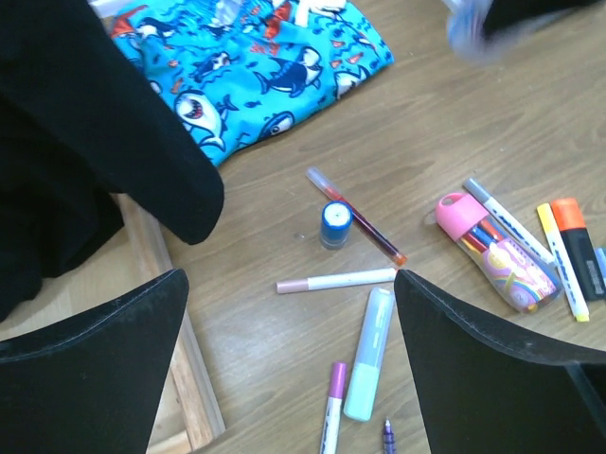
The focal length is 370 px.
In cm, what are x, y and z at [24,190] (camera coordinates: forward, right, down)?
(28.5, -21.9, -3.2)

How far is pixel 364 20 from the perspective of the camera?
18.17 inches

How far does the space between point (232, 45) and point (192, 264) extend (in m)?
0.268

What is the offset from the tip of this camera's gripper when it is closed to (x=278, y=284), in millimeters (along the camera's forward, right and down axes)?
(213, -20, 33)

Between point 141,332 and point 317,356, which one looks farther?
point 317,356

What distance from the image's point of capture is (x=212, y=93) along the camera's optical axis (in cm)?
40.3

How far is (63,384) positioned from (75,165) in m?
0.245

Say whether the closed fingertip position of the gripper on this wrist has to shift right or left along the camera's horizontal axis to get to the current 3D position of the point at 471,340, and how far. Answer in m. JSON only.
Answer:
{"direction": "right", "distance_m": 0.043}

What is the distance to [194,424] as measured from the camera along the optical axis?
0.914 ft

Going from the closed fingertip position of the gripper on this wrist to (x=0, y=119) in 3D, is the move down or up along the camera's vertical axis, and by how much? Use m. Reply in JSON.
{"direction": "up", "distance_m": 0.084}

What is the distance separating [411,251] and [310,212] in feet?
0.371

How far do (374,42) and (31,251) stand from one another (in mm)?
428

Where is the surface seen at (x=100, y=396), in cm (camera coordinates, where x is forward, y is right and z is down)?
(8.9, -5.0, 4.0)

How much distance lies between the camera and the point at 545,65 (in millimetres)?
469

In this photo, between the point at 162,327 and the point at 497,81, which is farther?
the point at 497,81

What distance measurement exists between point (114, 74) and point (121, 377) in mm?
135

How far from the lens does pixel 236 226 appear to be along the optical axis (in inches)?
15.41

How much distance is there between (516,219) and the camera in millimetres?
394

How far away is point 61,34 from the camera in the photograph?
13.3 cm

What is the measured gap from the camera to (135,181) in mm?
194

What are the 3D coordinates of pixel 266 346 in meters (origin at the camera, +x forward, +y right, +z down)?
(0.350, -0.037, 0.109)

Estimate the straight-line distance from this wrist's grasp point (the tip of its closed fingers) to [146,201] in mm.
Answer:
108

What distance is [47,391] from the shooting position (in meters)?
0.071

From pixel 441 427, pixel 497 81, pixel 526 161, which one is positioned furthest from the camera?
pixel 497 81

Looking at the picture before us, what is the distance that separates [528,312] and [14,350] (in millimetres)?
377

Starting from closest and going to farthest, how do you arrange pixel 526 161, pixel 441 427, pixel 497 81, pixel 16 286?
pixel 441 427 < pixel 16 286 < pixel 526 161 < pixel 497 81

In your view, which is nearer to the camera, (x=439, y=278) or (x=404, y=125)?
(x=439, y=278)
